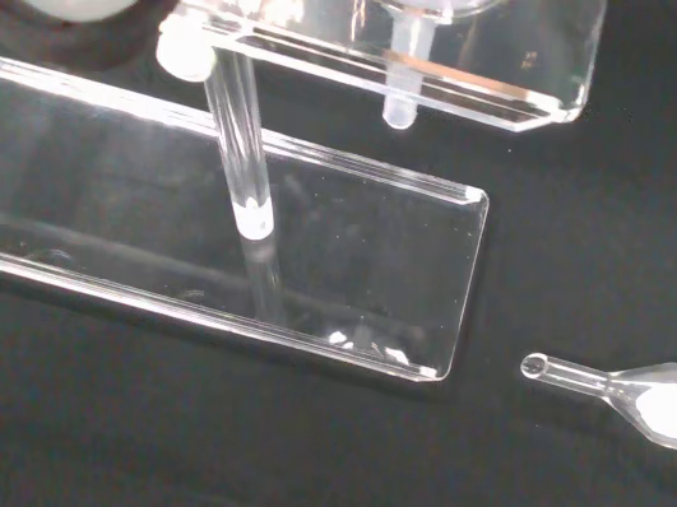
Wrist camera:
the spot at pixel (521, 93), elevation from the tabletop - 18.2 centimetres
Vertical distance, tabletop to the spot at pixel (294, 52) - 17.7 centimetres
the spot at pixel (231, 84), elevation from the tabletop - 11.8 centimetres
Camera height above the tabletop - 32.2 centimetres
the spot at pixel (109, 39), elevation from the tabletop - 17.3 centimetres
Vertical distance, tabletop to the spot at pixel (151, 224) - 0.0 centimetres
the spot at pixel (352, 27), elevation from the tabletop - 18.2 centimetres
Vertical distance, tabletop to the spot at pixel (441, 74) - 18.1 centimetres
